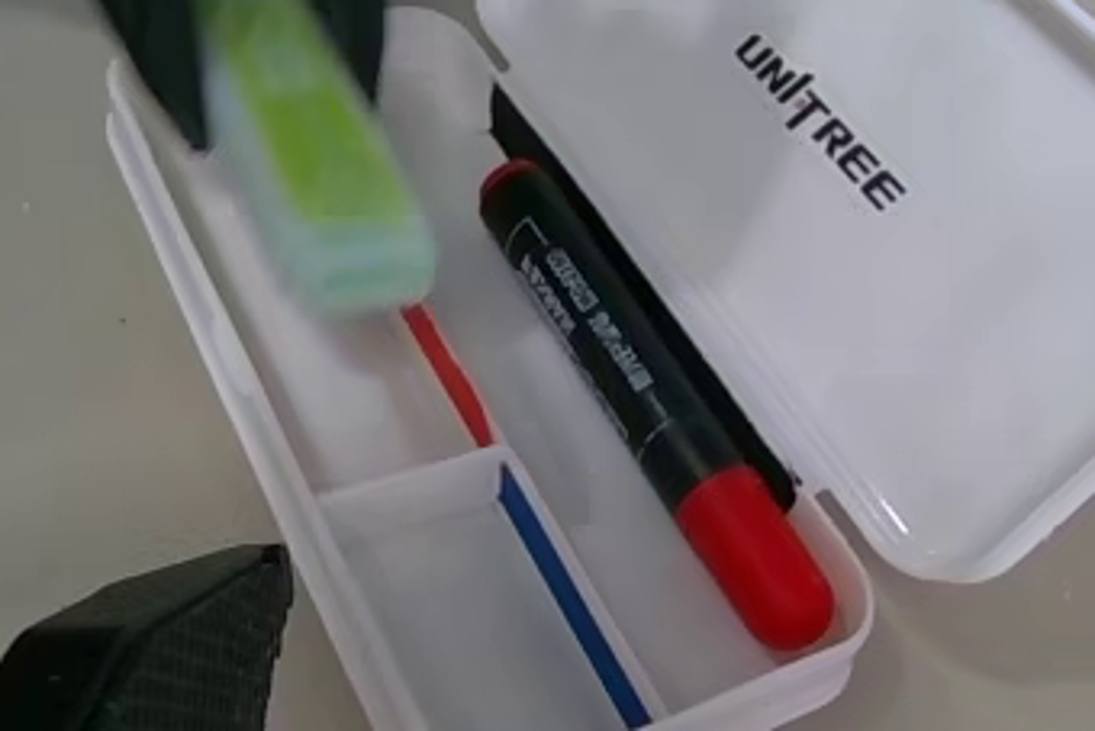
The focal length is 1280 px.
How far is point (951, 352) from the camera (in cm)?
23.2
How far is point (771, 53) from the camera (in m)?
0.258
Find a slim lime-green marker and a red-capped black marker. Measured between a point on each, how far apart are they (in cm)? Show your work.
Slim lime-green marker: pixel (310, 156), depth ≈ 21.1 cm
Red-capped black marker: pixel (648, 413), depth ≈ 24.7 cm
Difference in the image plane ≈ 7.0 cm
Depth difference = 24.7 − 21.1 = 3.6 cm
Total distance = √(difference in the image plane² + depth difference²) = √(7.0² + 3.6²) = 7.9 cm
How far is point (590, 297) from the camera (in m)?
0.260
